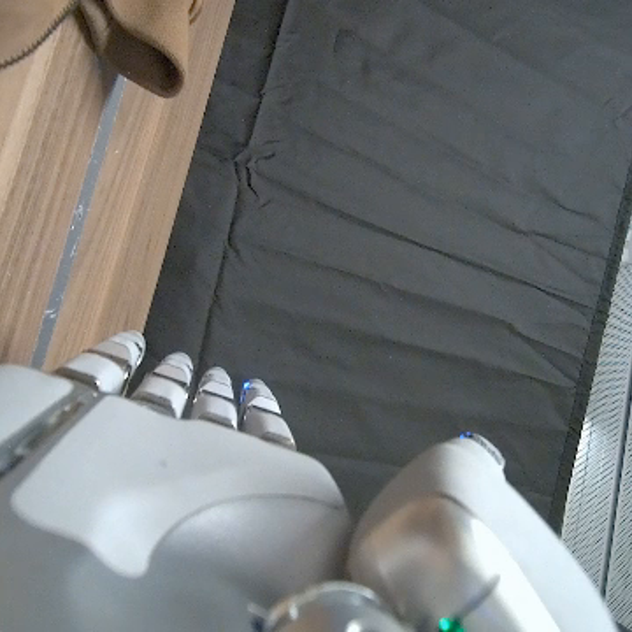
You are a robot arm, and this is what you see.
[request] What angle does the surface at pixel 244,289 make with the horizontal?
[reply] around 80°
